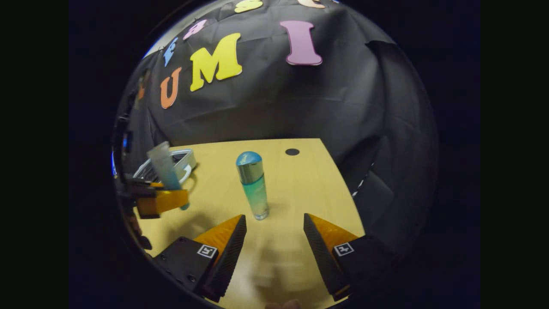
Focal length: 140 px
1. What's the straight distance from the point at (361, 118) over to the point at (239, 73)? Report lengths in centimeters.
67.8 centimeters
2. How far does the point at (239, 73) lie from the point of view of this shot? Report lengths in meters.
0.539 meters
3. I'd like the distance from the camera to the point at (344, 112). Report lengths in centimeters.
60.0 centimeters
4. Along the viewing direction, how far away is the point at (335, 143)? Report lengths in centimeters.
71.4 centimeters
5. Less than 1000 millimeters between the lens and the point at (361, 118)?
yes
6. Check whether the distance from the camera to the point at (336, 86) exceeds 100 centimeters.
no
